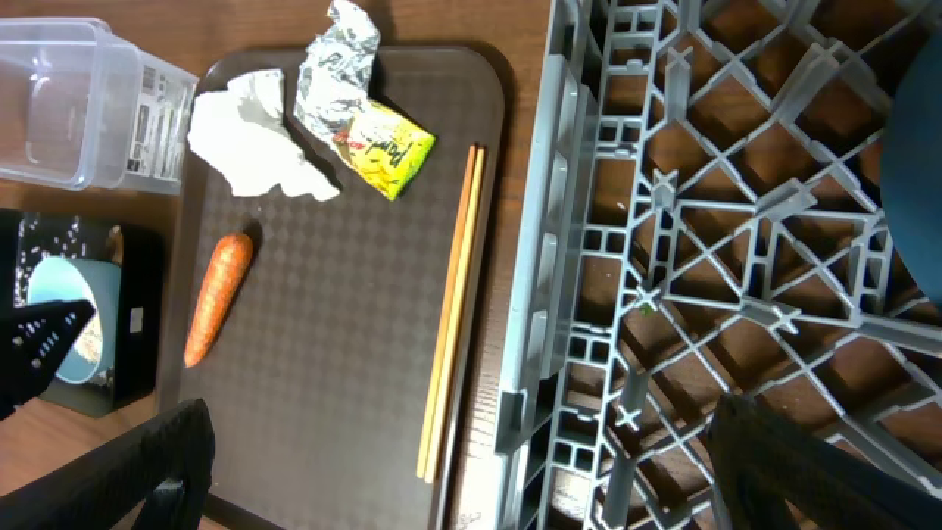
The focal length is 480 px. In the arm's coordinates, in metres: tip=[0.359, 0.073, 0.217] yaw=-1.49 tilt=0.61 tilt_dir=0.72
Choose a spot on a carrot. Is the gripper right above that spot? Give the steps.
Carrot: pixel (230, 259)
Going straight down, the gripper lands at: (600, 335)
Error right in the picture ≈ -0.295 m
Error up in the picture ≈ 0.049 m
Picture right, in the arm's axes = (cos(yaw), sin(yaw)) = (cos(-1.49), sin(-1.49)) = (0.081, -0.997)
Picture up, in the arm's axes = (-sin(yaw), cos(yaw)) = (0.997, 0.081)
Move = error right * picture right + error up * picture up = -0.295 * (0.081, -0.997) + 0.049 * (0.997, 0.081) = (0.025, 0.298) m
New position = tip + move = (0.359, 0.073) + (0.025, 0.298) = (0.384, 0.371) m
Distance to move = sqrt(0.025^2 + 0.298^2) = 0.299 m
Lined up (within 0.02 m)? 0.299 >= 0.02, so no
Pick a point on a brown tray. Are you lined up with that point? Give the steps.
Brown tray: pixel (309, 380)
Going straight down, the gripper lands at: (600, 335)
Error right in the picture ≈ -0.232 m
Error up in the picture ≈ -0.048 m
Picture right, in the arm's axes = (cos(yaw), sin(yaw)) = (cos(-1.49), sin(-1.49)) = (0.081, -0.997)
Picture up, in the arm's axes = (-sin(yaw), cos(yaw)) = (0.997, 0.081)
Move = error right * picture right + error up * picture up = -0.232 * (0.081, -0.997) + (-0.048) * (0.997, 0.081) = (-0.067, 0.227) m
New position = tip + move = (0.359, 0.073) + (-0.067, 0.227) = (0.292, 0.300) m
Distance to move = sqrt((-0.067)^2 + 0.227^2) = 0.237 m
Lined up (within 0.02 m)? 0.237 >= 0.02, so no
